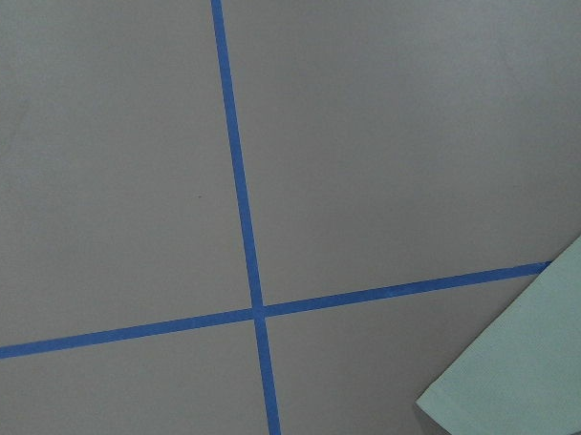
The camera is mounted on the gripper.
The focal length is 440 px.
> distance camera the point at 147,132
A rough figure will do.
17 in.
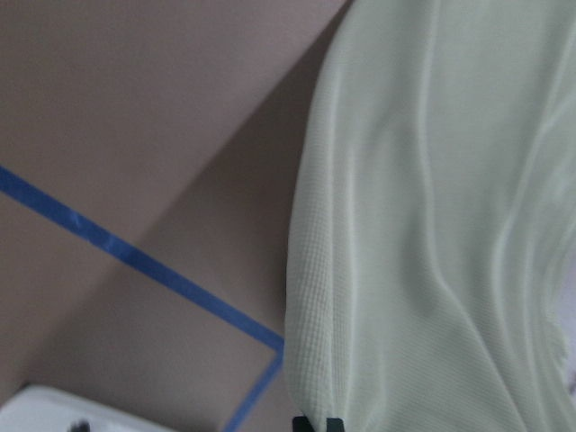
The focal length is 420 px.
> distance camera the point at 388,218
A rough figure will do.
11 in.
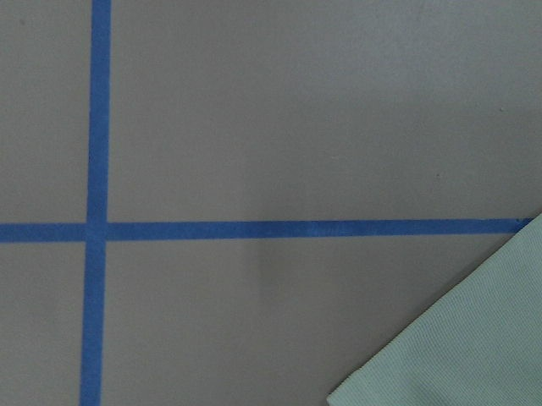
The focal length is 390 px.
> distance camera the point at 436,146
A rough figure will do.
10 in.
